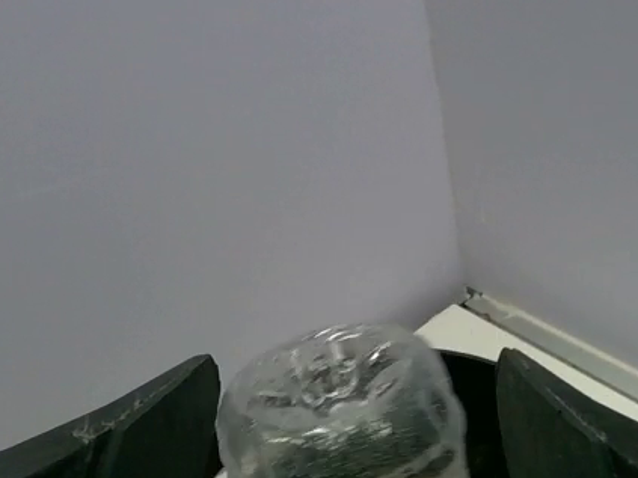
Compute the norm of the vector from the surface at (121, 12) to the surface at (401, 288). No need to be exact. Don't use digits.

Thirty-eight centimetres.

What's farther from the viewpoint: the surface at (401, 288) or the surface at (119, 291)?

The surface at (401, 288).

Distance from the surface at (432, 85) to the surface at (223, 183)? No need to be exact. Don't use digits.

Twenty-three centimetres.

